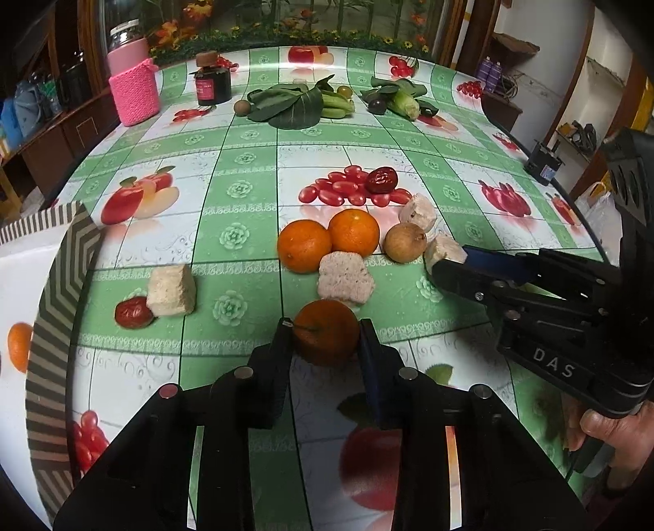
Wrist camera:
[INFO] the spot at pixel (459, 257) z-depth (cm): 14.8
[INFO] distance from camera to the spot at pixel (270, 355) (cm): 9.0
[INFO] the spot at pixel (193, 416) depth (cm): 6.4
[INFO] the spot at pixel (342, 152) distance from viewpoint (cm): 23.4
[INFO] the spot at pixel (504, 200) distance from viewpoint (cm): 23.5
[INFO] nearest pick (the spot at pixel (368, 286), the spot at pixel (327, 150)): spot at pixel (368, 286)
